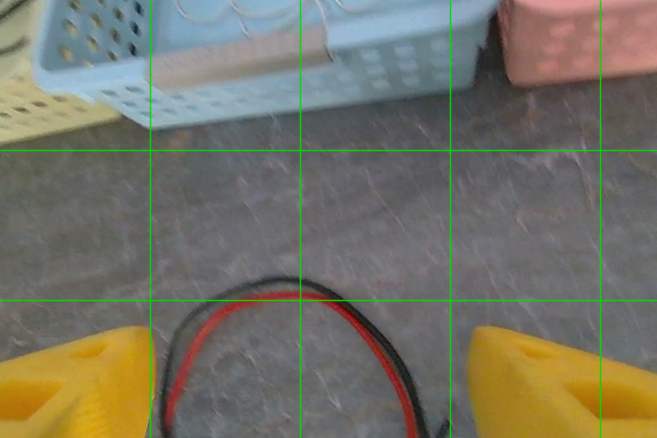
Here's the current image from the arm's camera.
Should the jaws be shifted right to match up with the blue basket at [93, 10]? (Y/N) N
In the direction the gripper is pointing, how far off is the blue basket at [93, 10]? About 20.6cm
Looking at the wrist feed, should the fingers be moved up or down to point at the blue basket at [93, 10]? Up
